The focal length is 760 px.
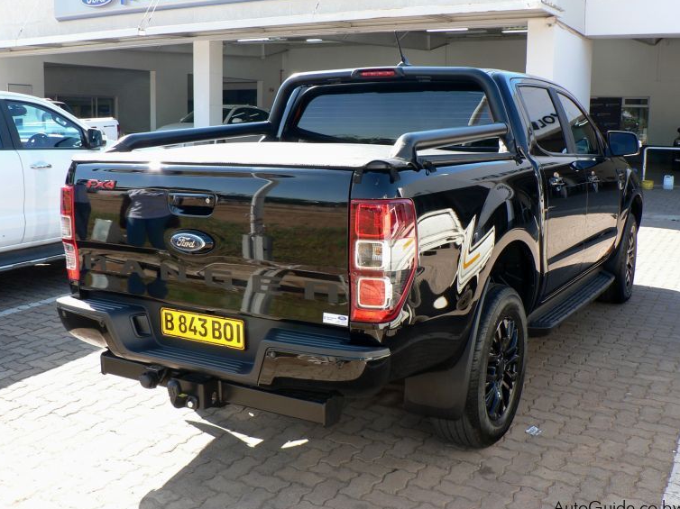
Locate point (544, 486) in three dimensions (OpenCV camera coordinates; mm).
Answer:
(953, 1081, 3559)

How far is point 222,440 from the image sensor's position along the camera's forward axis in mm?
4023

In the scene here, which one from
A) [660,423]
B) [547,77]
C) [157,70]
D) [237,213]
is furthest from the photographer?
[157,70]

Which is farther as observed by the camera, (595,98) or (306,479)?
(595,98)

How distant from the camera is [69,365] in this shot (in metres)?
5.13

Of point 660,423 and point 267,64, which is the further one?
point 267,64

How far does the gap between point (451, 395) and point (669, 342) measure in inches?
120

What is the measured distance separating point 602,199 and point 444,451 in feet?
8.78

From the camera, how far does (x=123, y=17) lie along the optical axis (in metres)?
18.4

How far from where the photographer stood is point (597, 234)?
18.5 ft

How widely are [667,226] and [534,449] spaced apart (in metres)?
9.11

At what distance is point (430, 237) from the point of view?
3154 mm

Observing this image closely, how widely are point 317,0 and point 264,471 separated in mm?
13118

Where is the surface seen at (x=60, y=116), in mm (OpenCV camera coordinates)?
(-2681, -1325, 7296)

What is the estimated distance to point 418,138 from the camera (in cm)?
322

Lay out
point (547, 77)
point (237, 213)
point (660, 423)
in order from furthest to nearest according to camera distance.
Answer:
point (547, 77) > point (660, 423) > point (237, 213)

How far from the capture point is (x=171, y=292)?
3.44m

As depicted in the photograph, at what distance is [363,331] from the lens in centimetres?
300

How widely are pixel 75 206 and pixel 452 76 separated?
2.18 meters

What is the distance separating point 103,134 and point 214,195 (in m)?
4.94

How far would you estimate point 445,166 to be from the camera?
3.42 m

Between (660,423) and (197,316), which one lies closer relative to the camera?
(197,316)

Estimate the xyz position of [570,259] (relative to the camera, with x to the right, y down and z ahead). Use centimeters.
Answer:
(153, 3, 507)
